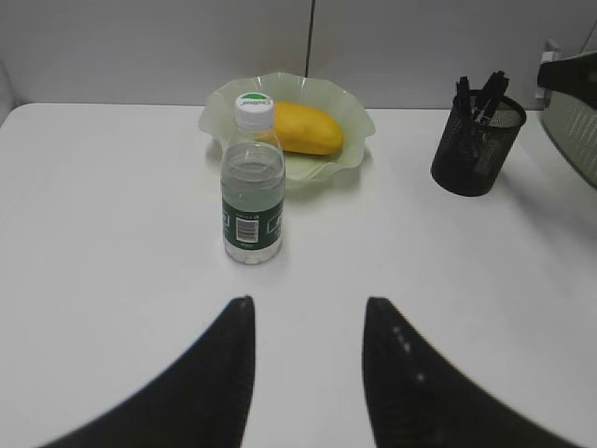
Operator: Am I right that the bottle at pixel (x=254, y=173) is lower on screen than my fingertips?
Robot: No.
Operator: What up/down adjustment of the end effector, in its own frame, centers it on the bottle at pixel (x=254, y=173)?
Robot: You'd move 4.2 cm down.
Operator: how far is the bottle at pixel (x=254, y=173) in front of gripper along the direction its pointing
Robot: Close to 27.6 cm.
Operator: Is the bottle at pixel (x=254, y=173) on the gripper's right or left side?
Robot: Confirmed: left.
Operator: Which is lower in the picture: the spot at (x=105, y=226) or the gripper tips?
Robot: The gripper tips are lower in the picture.
